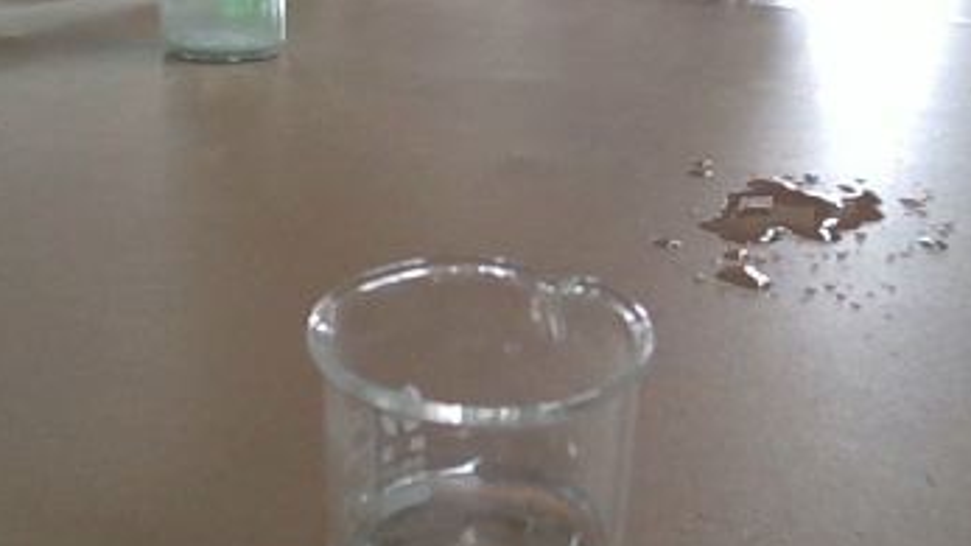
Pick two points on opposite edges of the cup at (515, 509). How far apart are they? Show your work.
Real size ≈ 5.1 cm
Opposite edges: (328, 509), (622, 509)
Size in the image = 622 - 328 = 294 px
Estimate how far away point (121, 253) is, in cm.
33.0
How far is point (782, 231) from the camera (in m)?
0.381
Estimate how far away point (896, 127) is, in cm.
53.9
